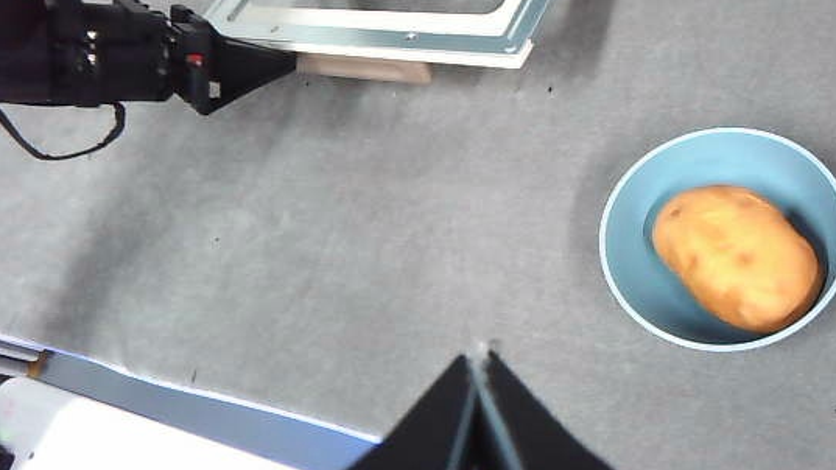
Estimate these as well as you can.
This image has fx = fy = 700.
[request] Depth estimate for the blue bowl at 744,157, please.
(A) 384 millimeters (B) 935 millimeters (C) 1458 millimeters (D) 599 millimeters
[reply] (A)
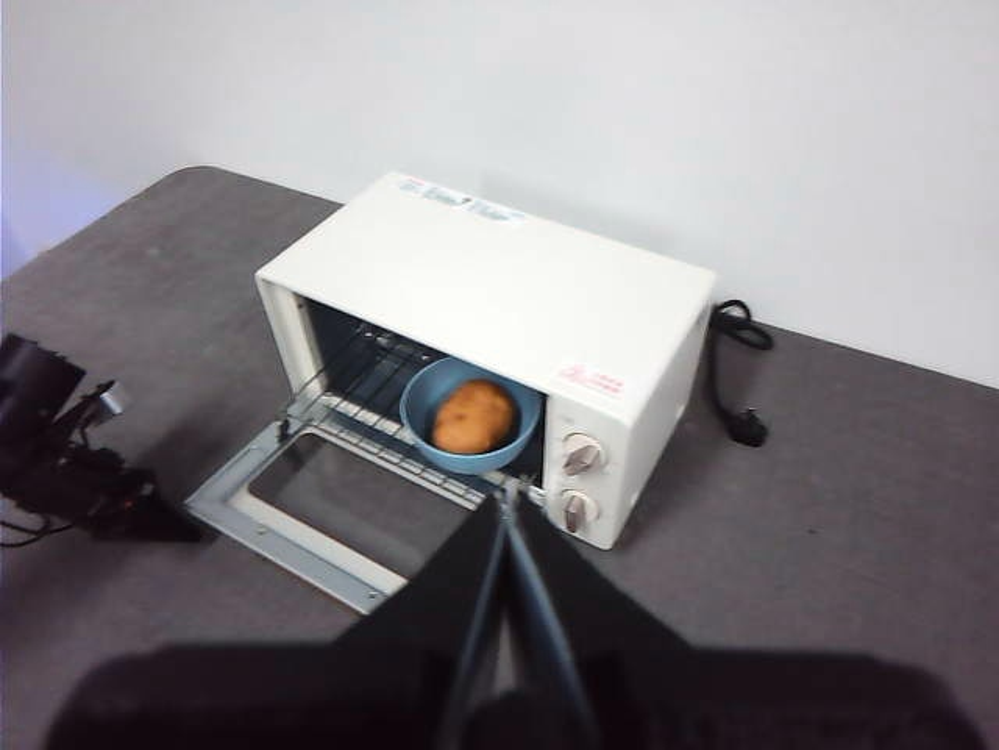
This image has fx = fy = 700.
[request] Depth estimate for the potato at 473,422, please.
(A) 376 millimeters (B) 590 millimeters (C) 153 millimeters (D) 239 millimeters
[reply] (B)
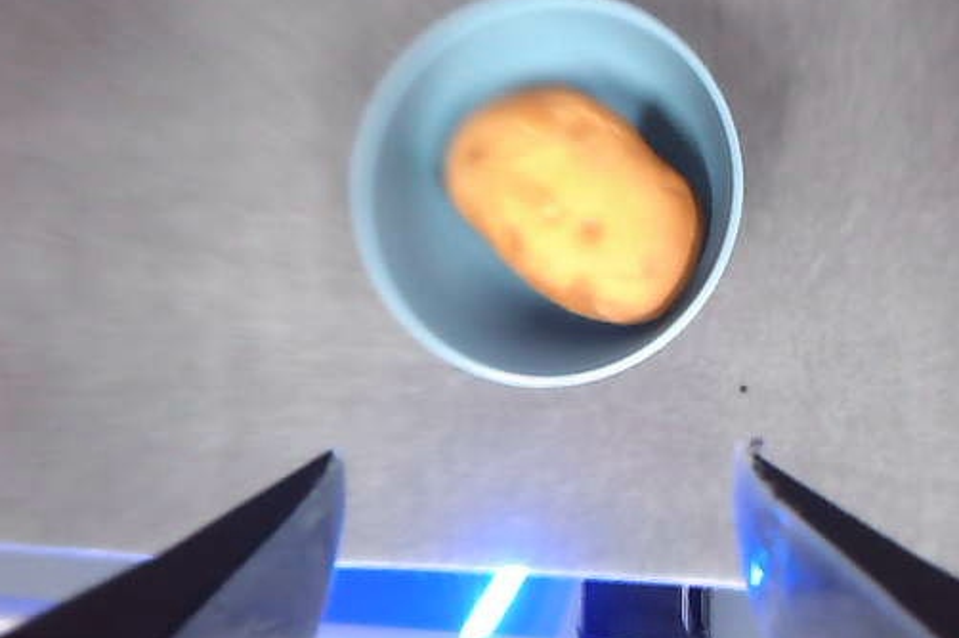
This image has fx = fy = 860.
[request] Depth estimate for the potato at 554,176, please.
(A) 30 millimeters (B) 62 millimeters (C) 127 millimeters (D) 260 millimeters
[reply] (D)
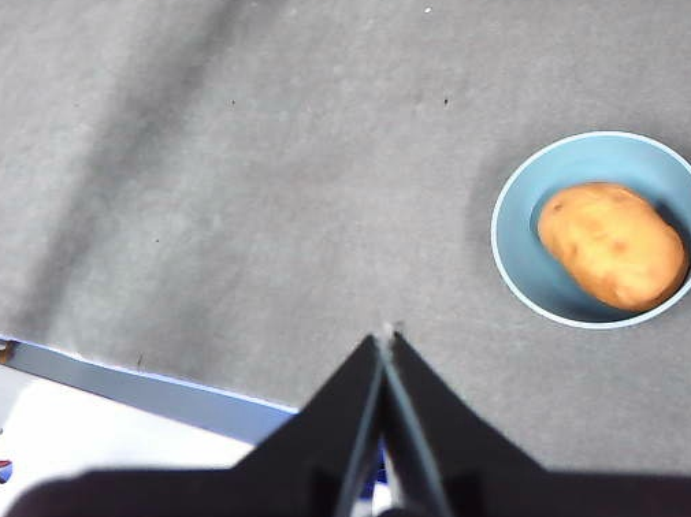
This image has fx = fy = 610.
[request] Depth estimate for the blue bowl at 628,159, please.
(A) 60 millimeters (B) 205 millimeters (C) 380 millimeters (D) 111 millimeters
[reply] (C)
